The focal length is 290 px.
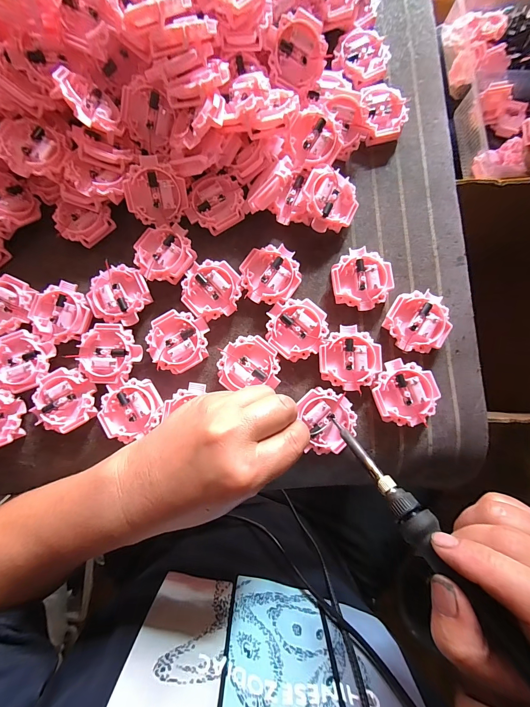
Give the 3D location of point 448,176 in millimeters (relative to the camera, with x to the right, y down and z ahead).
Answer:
(177, -171, 280)

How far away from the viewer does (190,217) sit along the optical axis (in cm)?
27.2

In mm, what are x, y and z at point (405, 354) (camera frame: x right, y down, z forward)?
(124, 1, 256)

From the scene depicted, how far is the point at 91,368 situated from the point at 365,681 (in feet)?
1.040

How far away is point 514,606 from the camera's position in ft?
0.428

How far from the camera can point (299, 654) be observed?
22.4 centimetres

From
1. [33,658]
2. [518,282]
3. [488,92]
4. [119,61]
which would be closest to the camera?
[33,658]

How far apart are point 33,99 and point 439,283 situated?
0.380 m

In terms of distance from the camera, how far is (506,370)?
2.234 feet

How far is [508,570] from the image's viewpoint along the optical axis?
137 mm

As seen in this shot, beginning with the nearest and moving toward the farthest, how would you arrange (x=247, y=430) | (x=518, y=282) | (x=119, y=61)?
1. (x=247, y=430)
2. (x=119, y=61)
3. (x=518, y=282)

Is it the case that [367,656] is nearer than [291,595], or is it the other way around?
[367,656]

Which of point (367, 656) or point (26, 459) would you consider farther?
point (26, 459)

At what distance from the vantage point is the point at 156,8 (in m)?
0.205

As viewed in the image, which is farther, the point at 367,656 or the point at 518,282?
the point at 518,282

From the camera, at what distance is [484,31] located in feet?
1.548

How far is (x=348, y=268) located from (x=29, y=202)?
11.92 inches

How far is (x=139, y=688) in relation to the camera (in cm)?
17.5

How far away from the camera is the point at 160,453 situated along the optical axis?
181 mm

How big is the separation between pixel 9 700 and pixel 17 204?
0.361 meters

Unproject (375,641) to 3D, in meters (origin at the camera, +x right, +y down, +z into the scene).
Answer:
(0.090, 0.235, 0.237)

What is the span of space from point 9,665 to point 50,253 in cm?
31.3

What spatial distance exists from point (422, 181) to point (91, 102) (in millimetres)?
299
